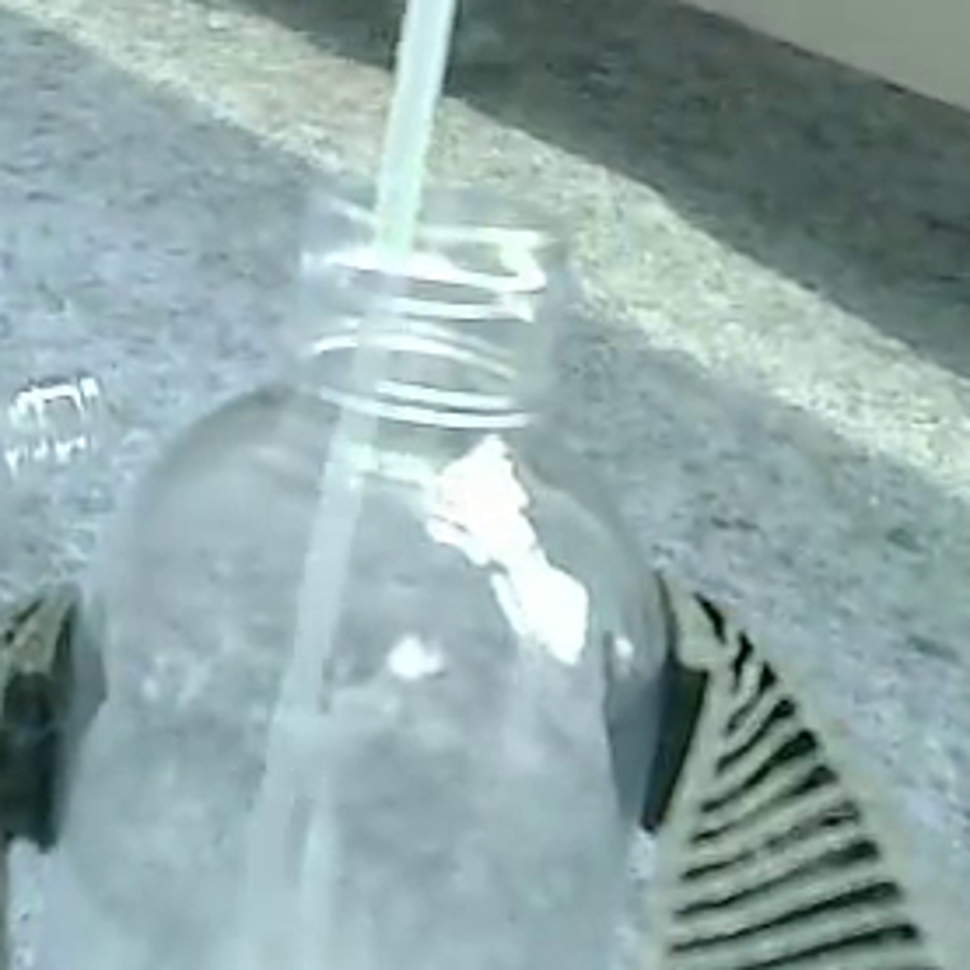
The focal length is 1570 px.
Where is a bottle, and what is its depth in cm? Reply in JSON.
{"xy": [337, 866], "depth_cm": 11.7}
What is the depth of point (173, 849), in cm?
11.9
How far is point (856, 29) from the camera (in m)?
0.458
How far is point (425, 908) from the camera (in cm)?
11.7
